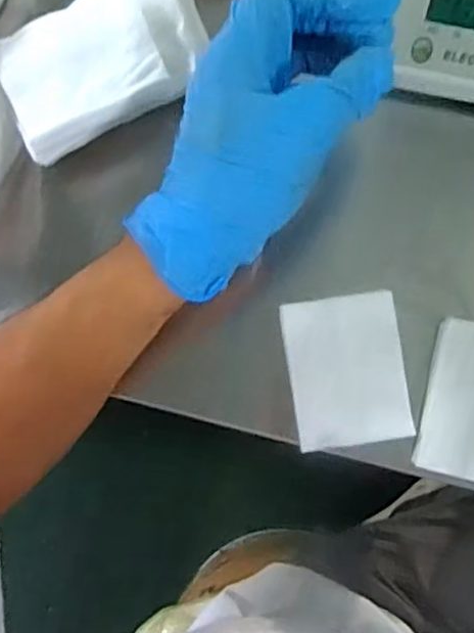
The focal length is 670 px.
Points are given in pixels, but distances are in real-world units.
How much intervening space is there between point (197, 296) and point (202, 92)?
95 mm

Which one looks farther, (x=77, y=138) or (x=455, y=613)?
(x=455, y=613)

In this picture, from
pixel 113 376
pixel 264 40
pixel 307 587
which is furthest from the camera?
pixel 307 587

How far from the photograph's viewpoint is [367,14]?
342mm

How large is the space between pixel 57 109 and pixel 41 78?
2.0 centimetres

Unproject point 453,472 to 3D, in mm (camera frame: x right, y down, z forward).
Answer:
(128, 92, 390)

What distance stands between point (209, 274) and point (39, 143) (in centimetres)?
13.6

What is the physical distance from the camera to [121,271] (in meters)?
0.343

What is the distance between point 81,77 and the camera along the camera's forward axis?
0.395 m

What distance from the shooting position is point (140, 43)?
400 mm

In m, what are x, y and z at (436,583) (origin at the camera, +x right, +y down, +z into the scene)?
(0.189, 0.252, 0.615)

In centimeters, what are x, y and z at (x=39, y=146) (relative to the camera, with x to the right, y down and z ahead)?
(-11.3, -9.6, 39.7)

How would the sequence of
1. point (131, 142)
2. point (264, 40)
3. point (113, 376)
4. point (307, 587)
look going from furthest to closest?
point (307, 587)
point (131, 142)
point (113, 376)
point (264, 40)

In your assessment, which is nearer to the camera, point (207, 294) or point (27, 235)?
point (207, 294)

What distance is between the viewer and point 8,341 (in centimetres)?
36.8

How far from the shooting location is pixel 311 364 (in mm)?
403

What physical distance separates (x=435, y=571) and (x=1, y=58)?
21.76 inches

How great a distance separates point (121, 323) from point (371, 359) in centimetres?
15.1

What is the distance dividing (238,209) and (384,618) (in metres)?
0.417

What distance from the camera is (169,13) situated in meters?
0.412

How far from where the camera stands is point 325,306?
0.404 m

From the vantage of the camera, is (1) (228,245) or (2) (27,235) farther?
(2) (27,235)

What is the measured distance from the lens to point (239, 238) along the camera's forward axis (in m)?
0.339
